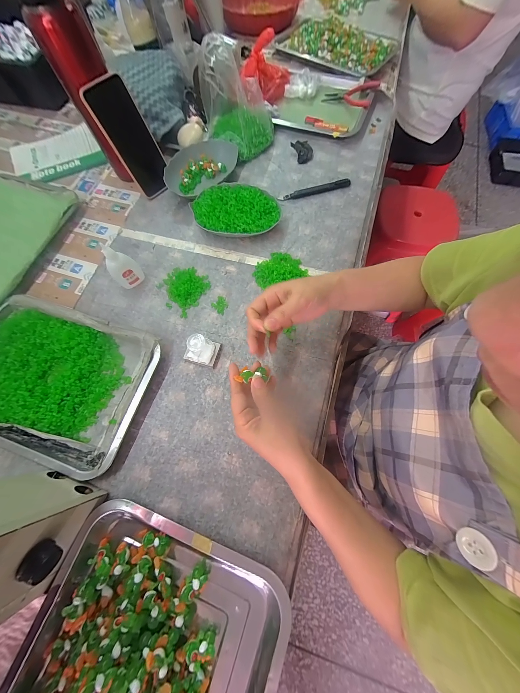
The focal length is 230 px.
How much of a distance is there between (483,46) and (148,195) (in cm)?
98.7

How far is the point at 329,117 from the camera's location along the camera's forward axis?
0.542 m

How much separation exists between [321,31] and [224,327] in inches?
32.88

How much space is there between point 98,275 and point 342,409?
0.512 m

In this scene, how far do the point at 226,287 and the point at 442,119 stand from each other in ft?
3.381

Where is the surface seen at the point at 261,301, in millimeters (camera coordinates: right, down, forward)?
(2, -55, 286)

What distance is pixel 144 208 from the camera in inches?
18.95

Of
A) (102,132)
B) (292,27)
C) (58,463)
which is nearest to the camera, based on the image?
(58,463)

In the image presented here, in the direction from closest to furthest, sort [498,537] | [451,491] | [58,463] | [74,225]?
[498,537], [451,491], [58,463], [74,225]

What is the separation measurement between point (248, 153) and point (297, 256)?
27.6cm

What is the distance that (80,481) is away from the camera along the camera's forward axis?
0.303 m

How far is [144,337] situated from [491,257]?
0.436 m

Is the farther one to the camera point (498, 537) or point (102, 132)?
point (102, 132)

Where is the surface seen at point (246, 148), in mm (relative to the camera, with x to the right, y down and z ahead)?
(-29, -422, 493)

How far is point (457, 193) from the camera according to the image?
1353mm

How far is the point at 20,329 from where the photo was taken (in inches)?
14.82

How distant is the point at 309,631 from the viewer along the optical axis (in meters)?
0.806

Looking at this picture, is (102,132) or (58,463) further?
(102,132)

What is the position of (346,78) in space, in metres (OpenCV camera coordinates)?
(0.211, -0.651, 0.562)

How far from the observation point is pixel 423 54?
0.697 m

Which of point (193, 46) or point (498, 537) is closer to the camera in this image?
point (498, 537)

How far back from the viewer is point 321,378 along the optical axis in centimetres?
35.5

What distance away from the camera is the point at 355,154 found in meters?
0.496
